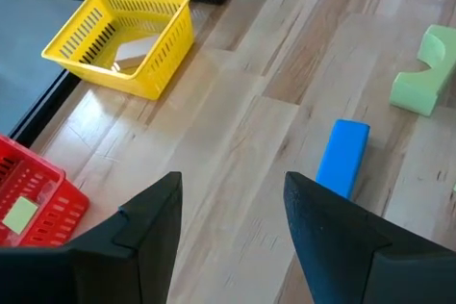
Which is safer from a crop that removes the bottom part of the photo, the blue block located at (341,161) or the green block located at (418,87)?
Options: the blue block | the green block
the green block
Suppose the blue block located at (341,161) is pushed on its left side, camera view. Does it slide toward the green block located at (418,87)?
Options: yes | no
yes
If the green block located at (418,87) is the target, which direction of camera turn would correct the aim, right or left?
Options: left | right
right
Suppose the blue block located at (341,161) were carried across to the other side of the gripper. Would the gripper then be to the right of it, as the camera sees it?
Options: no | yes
yes
